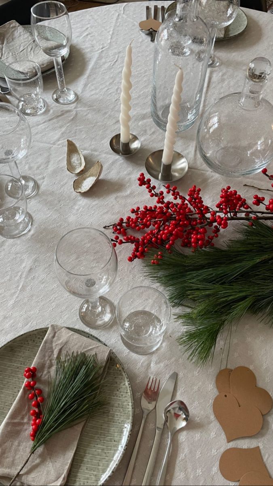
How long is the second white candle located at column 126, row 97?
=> 0.171 m.
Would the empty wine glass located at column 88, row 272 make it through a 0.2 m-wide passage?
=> Yes.
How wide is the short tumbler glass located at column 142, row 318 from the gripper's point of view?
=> 0.080 m.
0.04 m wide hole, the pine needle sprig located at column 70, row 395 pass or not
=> No.
